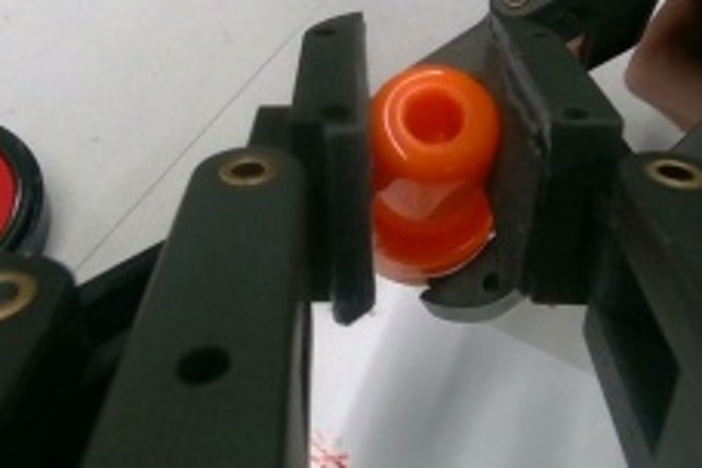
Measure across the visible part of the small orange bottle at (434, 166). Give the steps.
Physical span ≈ 3.1 cm
Edges: (434, 66), (434, 275)
Apparent span = 275 − 66 = 209 px
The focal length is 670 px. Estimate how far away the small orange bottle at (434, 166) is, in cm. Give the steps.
Depth = focal length × physical span ÷ apparent span = 670 × 3.1 ÷ 209 = 9.9 cm
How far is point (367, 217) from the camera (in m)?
0.082
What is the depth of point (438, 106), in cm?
10.1
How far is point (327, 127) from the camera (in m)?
0.078
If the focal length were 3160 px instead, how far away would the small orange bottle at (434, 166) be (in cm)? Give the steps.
Depth = focal length × physical span ÷ apparent span = 3160 × 3.1 ÷ 209 = 46.9 cm
